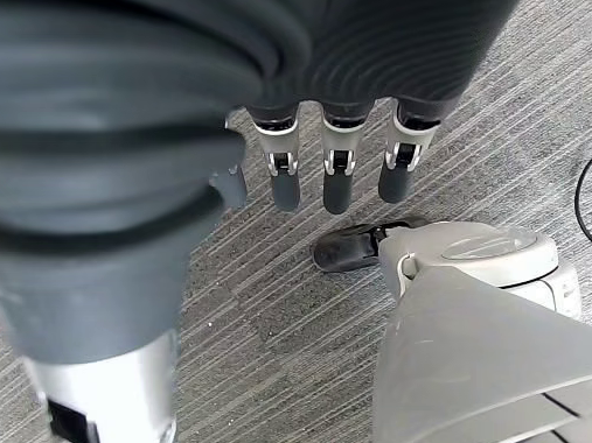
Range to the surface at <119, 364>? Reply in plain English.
The scene depth at the surface at <119, 364> is 5.8 cm.
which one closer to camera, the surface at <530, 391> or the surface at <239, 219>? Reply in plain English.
Between the surface at <530, 391> and the surface at <239, 219>, the one closer to the camera is the surface at <530, 391>.
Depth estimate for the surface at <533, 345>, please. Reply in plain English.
Seen from the camera, the surface at <533, 345> lies at a depth of 15.1 cm.
